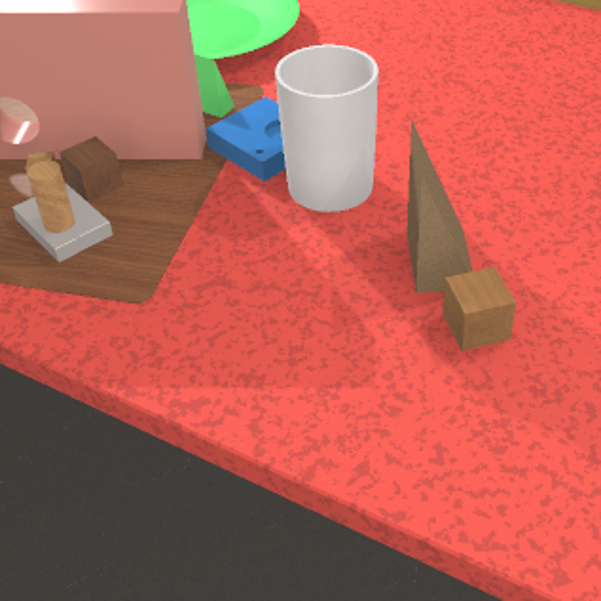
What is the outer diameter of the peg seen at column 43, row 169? 26 mm
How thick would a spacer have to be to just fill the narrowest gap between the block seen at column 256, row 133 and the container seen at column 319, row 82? 8 mm
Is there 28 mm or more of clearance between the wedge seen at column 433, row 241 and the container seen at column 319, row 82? Yes
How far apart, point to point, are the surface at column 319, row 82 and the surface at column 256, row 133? 90 mm
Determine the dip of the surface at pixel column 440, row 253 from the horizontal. 90°
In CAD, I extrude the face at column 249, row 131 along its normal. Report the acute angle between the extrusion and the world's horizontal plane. 90°
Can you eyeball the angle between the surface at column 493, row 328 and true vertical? 0°
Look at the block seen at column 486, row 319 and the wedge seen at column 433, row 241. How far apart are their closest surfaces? 17 mm
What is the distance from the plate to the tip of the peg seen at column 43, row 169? 57 mm
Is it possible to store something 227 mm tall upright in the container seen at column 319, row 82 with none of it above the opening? No
